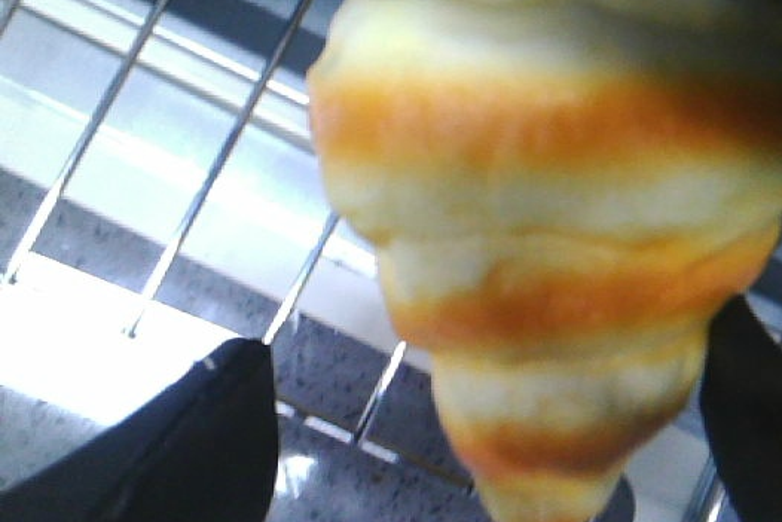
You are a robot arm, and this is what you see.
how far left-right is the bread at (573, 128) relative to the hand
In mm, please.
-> 10 mm right
